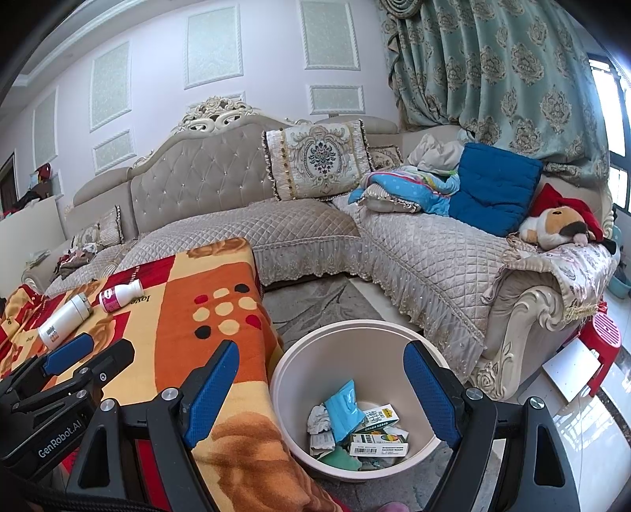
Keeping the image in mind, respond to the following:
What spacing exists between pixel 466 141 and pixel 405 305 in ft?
3.583

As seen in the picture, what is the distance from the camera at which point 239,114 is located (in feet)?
4.711

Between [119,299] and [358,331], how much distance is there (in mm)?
491

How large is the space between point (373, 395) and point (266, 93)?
2.037 m

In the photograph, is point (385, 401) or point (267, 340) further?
point (385, 401)

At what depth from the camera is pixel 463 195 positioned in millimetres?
907

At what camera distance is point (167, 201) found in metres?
1.416

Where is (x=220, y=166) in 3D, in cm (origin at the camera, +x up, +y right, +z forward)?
(76.4, -65.1, 141.0)

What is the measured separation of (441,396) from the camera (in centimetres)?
7.4

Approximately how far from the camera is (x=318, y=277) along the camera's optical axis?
1.373m

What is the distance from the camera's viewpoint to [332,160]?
4.726 ft

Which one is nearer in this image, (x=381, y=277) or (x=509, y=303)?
(x=509, y=303)

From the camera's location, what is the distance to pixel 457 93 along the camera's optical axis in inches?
40.12

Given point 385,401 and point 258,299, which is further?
point 385,401

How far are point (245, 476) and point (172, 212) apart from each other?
174.6cm

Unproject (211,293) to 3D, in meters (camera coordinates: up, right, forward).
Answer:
(-0.025, -0.192, 0.413)

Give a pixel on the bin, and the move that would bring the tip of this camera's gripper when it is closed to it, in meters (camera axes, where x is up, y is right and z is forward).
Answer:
(357, 337), offset (-0.064, 0.068, 0.285)

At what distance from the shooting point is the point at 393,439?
36.2cm
